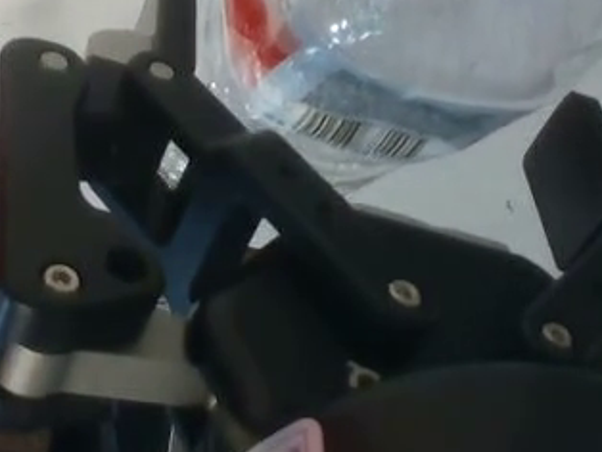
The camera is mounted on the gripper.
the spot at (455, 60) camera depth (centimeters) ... 20
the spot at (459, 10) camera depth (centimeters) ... 19
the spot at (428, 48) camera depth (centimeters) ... 20
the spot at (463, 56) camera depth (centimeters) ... 20
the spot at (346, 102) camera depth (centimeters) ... 22
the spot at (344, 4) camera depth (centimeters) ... 20
